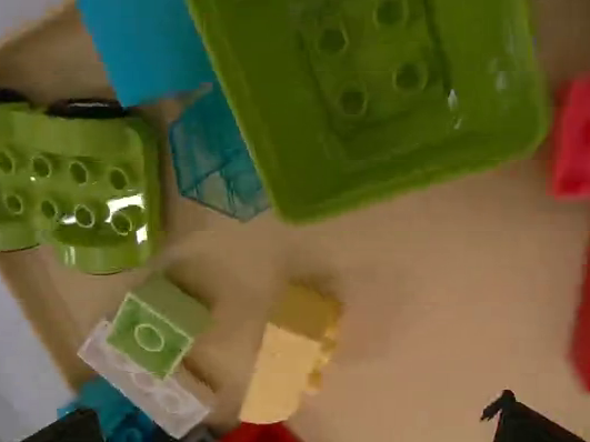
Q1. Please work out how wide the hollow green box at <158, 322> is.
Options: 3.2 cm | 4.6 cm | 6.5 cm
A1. 3.2 cm

